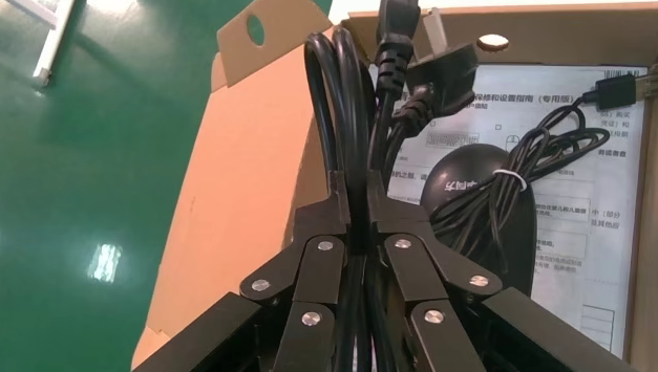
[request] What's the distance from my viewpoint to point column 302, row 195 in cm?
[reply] roughly 28.3 cm
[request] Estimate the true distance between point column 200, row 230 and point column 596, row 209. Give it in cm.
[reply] roughly 28.6 cm
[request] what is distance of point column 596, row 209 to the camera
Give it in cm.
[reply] roughly 25.0 cm
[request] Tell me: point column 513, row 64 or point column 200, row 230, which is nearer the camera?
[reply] point column 513, row 64
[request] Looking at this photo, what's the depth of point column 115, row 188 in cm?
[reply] roughly 149.0 cm
